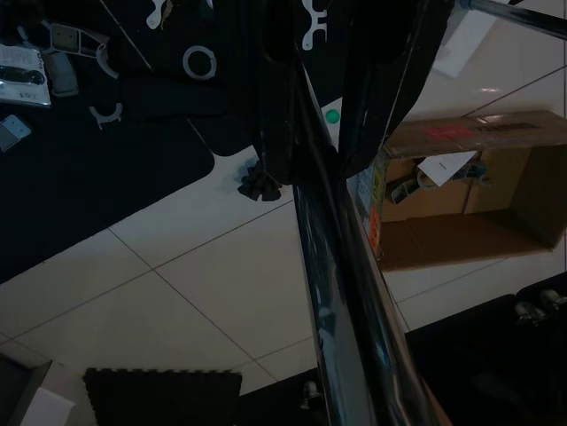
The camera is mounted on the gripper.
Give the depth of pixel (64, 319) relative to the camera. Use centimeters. 100.1 cm
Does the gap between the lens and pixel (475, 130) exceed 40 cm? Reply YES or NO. YES
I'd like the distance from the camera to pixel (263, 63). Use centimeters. 6.3 cm
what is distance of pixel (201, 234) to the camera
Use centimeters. 87.7 cm
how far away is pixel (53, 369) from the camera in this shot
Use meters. 1.102 m
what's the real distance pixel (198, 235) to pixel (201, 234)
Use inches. 0.4 in
